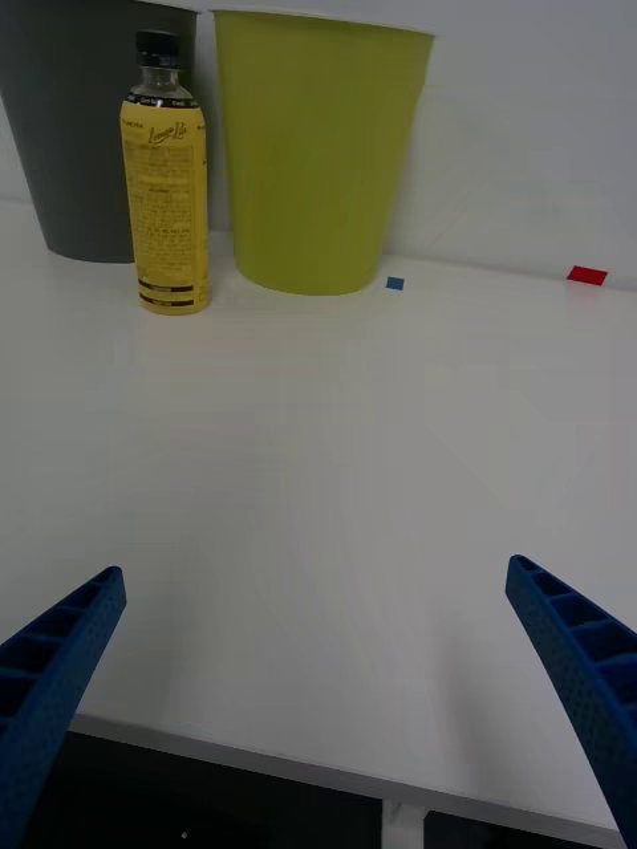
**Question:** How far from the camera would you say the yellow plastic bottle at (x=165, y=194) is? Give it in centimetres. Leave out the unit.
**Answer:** 40.4

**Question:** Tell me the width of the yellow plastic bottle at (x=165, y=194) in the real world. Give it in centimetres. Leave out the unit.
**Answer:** 6.5

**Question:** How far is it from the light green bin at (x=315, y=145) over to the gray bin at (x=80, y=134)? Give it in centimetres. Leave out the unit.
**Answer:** 21.9

